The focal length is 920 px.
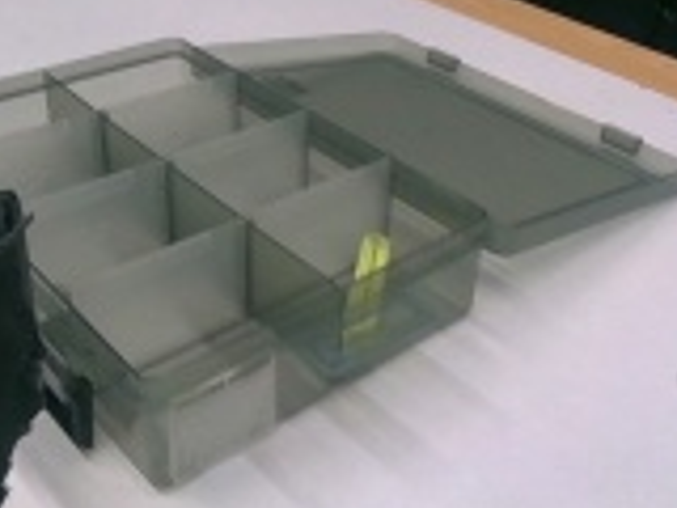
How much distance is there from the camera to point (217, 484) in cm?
26.2

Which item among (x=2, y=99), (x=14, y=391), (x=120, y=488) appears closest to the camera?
(x=14, y=391)

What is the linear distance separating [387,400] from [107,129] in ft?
0.508

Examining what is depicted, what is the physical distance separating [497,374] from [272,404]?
76mm

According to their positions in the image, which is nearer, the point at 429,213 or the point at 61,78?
the point at 429,213

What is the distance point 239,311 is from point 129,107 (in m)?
0.105

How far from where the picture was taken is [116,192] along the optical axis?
12.53 inches

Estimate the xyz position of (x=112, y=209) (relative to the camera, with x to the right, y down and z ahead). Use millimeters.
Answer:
(-77, -16, 321)

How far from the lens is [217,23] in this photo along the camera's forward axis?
55.0 centimetres

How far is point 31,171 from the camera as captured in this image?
0.351 meters

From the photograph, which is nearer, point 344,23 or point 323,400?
point 323,400

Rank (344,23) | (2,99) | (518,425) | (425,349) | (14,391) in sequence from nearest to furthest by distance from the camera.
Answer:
1. (14,391)
2. (518,425)
3. (425,349)
4. (2,99)
5. (344,23)

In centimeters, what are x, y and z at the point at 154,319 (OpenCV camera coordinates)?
(-5.6, 2.0, 29.0)

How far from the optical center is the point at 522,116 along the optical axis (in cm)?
44.3

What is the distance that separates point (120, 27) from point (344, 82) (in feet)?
0.516

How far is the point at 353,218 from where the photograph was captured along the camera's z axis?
0.330 meters

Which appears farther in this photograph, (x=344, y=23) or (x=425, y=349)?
(x=344, y=23)

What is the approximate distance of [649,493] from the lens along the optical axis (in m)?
0.261

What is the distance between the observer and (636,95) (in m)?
0.479

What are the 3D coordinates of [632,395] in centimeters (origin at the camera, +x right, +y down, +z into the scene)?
(9.4, 4.5, 29.3)

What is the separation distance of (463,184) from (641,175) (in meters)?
0.083

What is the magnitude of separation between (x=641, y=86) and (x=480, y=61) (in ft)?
0.295

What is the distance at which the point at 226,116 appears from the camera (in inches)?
15.64
